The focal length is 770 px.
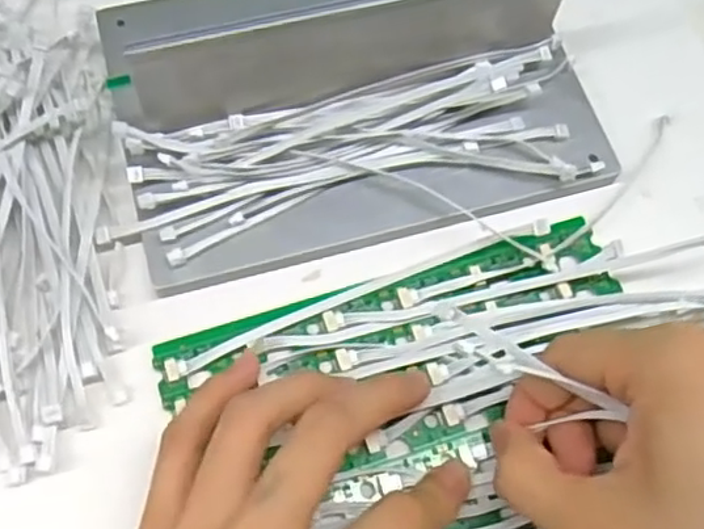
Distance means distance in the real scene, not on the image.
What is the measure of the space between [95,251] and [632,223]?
220 mm

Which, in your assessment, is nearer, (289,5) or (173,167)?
(173,167)

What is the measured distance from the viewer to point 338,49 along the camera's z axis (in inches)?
12.46

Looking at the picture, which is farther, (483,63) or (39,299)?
(483,63)

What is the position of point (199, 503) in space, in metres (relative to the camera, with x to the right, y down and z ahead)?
(-0.047, 0.073, 0.240)

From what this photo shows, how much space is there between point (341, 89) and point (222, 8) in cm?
7.0

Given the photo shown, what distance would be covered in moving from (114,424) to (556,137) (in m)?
0.211

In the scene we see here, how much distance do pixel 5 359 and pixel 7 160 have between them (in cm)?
8.0

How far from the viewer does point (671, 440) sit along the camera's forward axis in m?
0.215

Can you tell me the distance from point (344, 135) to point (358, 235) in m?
0.042

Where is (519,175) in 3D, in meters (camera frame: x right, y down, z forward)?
(0.070, -0.037, 0.321)

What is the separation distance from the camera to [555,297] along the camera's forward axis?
0.309 metres

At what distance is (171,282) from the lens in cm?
29.9

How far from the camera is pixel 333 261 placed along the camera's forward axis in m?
0.313

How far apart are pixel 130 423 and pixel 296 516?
0.291 feet

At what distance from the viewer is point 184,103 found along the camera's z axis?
0.312 metres

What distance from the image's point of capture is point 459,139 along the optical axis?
1.053ft

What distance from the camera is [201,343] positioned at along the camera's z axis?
0.299m

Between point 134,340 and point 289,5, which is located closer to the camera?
point 134,340

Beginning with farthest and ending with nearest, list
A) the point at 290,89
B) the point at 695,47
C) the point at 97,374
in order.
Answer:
the point at 695,47 > the point at 290,89 > the point at 97,374

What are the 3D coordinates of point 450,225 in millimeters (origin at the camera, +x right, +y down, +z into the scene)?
(41, -16, 319)

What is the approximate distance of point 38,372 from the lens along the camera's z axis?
0.289 m

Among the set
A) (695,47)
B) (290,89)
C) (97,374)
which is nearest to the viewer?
(97,374)
